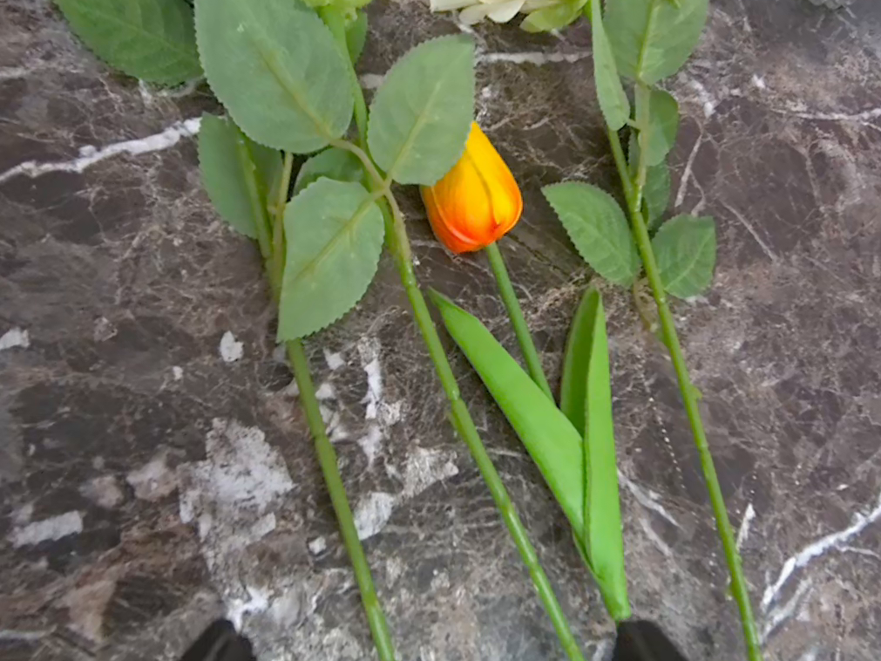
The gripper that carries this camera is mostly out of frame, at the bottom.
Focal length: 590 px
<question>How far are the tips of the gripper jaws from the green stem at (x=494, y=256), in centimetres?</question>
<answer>~14.0 cm</answer>
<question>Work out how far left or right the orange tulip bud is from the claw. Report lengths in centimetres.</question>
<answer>Right by 1.4 cm</answer>
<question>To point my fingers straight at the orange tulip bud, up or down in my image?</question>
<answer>Up</answer>
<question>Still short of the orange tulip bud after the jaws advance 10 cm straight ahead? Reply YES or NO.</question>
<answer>YES</answer>
